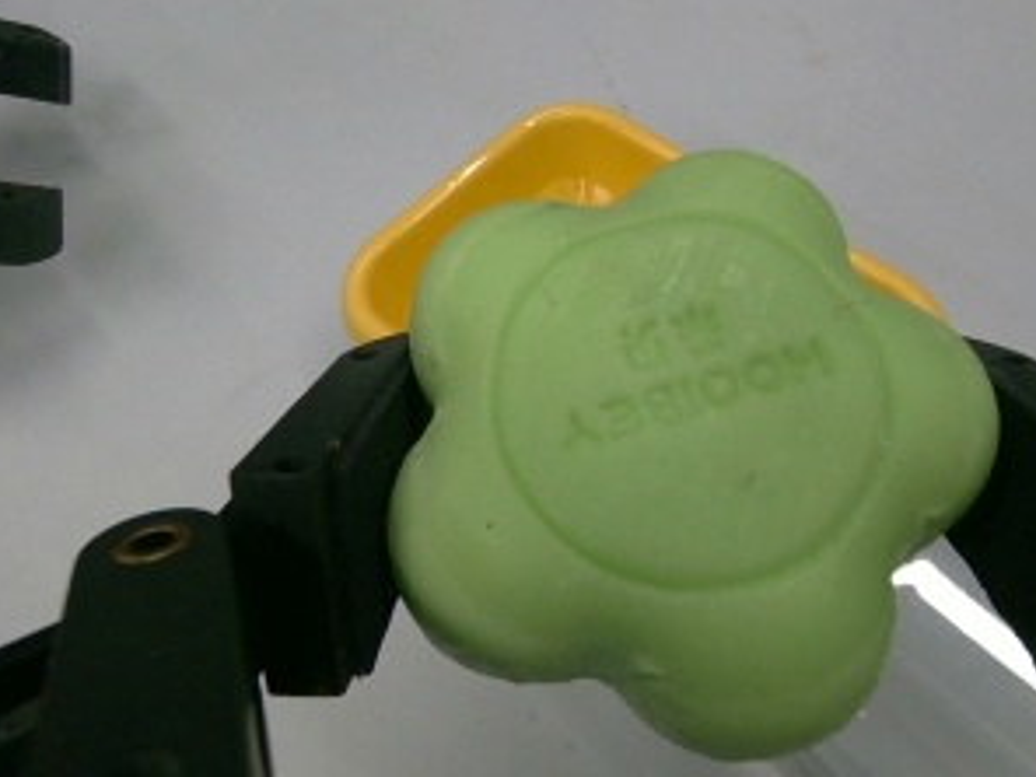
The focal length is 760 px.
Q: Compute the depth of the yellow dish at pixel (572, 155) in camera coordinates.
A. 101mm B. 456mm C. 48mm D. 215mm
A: D
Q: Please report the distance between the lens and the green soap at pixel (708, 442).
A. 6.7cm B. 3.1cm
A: A
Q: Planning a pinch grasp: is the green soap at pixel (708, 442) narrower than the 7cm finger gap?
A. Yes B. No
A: A
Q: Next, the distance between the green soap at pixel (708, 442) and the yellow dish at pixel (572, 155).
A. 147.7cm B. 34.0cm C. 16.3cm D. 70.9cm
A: C
